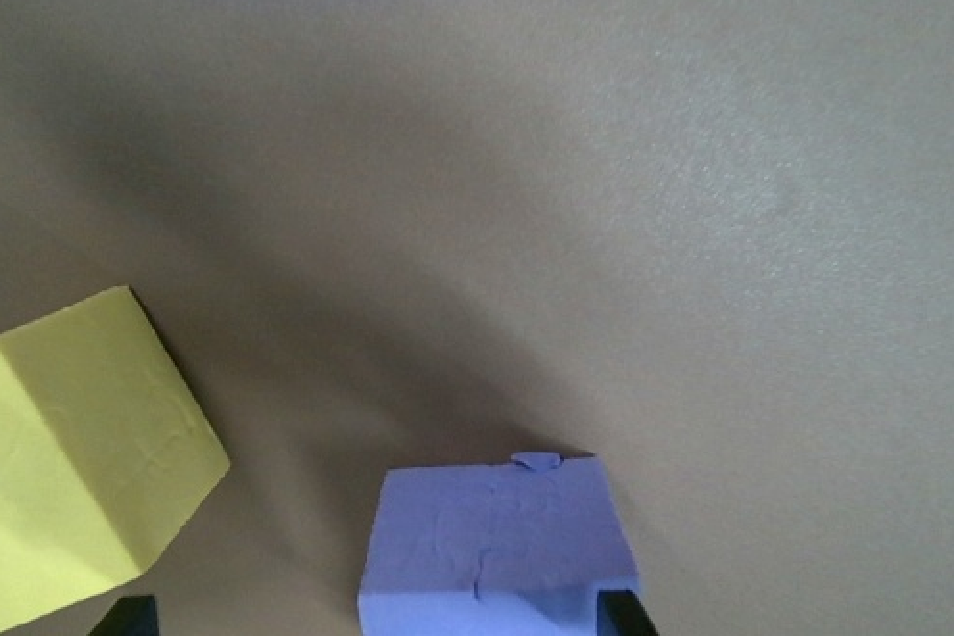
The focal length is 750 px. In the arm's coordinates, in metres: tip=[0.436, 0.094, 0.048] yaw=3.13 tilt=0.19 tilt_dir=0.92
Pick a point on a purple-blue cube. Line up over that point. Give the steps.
Purple-blue cube: pixel (494, 608)
Where the gripper would land: (380, 602)
Offset right in the image ≈ 0.025 m
Offset up in the image ≈ 0.006 m
Image right, in the arm's axes = (cos(yaw), sin(yaw)) = (cos(3.13), sin(3.13)) = (-1.000, 0.012)
Image up, in the arm's axes = (-sin(yaw), cos(yaw)) = (-0.012, -1.000)
Move = offset right × image right + offset up × image up = 0.025 × (-1.000, 0.012) + 0.006 × (-0.012, -1.000) = (-0.025, -0.006) m
Goal = tip + move = (0.436, 0.094) + (-0.025, -0.006) = (0.411, 0.088) m
Distance to move = √((-0.025)² + (-0.006)²) = 0.026 m
Lined up already (within 0.02 m)? 0.026 ≥ 0.02, so no
